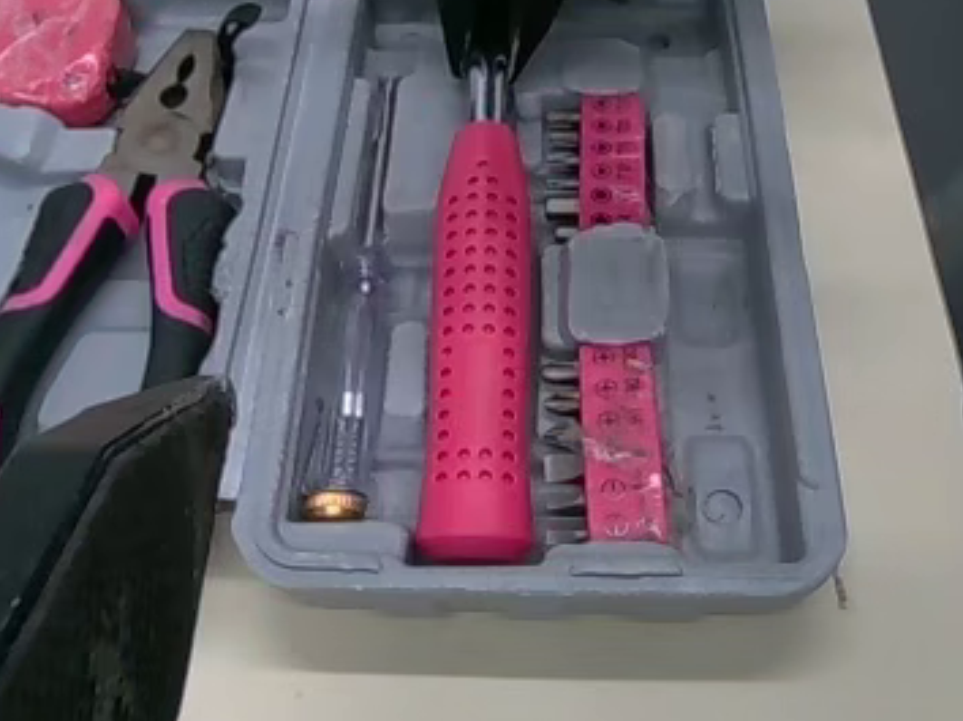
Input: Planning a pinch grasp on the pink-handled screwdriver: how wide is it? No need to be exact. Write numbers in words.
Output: twenty-two millimetres
